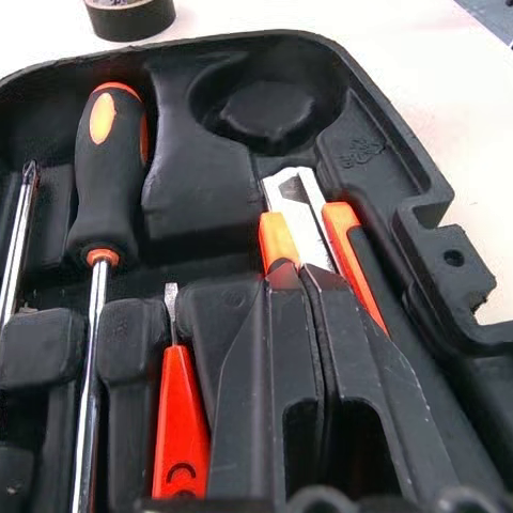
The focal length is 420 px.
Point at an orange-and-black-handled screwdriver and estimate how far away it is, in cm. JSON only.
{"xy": [110, 154], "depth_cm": 13.5}
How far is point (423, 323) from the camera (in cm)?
9.9
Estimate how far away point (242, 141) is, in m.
0.15
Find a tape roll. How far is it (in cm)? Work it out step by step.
Pixel: (120, 20)
Edges: (91, 20), (172, 20)
Size in pixels = 172 - 91 = 81 px
Actual size ~ 4.5 cm
Depth = focal length * actual size / size in pixels = 420 * 4.5 / 81 = 23.3 cm
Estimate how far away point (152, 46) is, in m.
0.17
